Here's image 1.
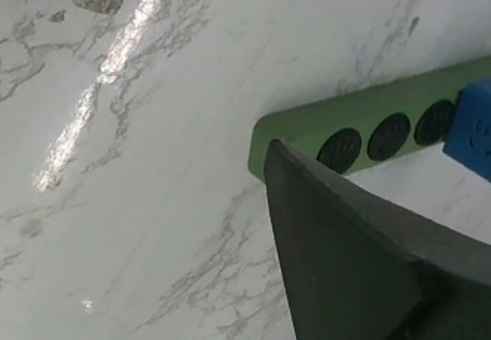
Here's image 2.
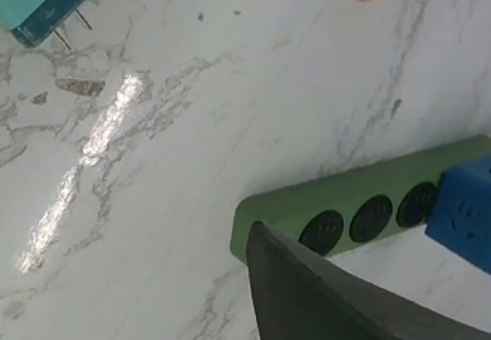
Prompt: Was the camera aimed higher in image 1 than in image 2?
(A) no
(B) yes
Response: A

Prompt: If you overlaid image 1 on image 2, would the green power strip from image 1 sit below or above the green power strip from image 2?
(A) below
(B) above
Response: B

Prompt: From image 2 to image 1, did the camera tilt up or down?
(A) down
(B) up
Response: A

